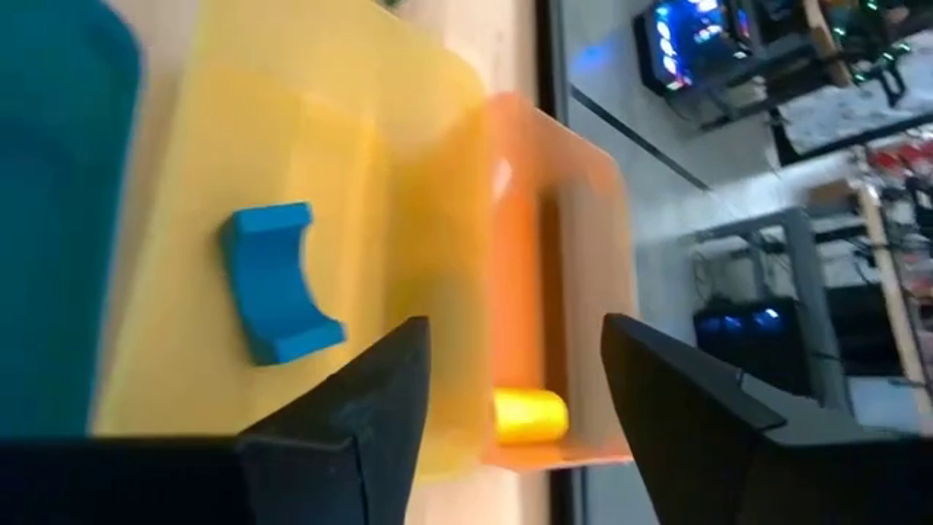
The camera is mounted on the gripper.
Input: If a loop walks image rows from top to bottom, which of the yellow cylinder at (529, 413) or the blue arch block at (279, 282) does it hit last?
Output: The yellow cylinder.
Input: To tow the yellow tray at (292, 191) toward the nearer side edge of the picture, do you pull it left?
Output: Yes.
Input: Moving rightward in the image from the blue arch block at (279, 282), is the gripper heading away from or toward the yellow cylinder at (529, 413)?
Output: Toward.
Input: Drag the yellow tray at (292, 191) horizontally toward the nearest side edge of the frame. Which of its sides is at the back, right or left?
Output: Right.
